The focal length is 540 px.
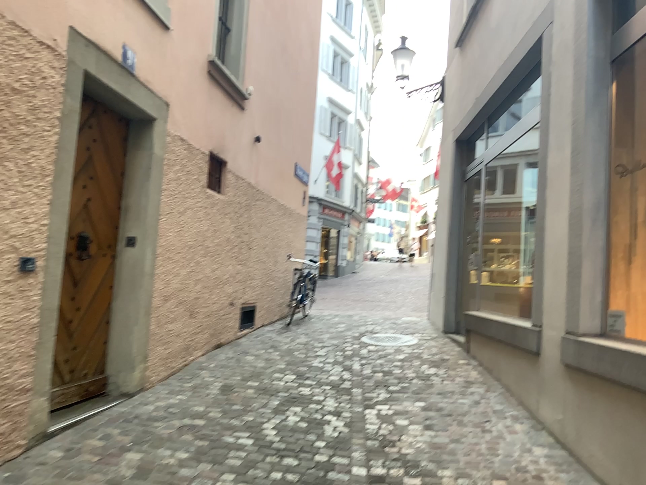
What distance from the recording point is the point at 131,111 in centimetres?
411

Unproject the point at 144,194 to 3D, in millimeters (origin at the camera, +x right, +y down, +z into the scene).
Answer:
(-1370, -379, 4242)

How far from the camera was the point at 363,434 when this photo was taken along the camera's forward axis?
3.58m

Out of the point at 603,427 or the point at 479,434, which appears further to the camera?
the point at 479,434

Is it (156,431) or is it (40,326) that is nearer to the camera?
(40,326)

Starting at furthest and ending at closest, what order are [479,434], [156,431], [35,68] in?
[479,434]
[156,431]
[35,68]

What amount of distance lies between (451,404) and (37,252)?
312cm

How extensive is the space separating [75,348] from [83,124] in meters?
1.53

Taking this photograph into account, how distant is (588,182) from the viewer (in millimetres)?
3367

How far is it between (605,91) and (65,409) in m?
4.08

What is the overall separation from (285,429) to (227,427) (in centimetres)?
38

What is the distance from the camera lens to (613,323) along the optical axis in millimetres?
3223

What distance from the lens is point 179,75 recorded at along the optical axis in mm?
4609

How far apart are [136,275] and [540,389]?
3057mm

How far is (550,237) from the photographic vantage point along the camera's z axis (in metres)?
3.68

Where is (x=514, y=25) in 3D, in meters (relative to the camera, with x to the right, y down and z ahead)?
(1.71, -1.89, 4.69)

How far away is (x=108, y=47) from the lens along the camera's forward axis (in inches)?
138

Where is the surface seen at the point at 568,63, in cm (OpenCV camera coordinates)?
(166, -119, 358)

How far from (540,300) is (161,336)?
300cm

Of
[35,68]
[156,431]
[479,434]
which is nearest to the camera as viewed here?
[35,68]

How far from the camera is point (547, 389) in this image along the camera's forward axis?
360cm

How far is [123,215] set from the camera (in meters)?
4.12
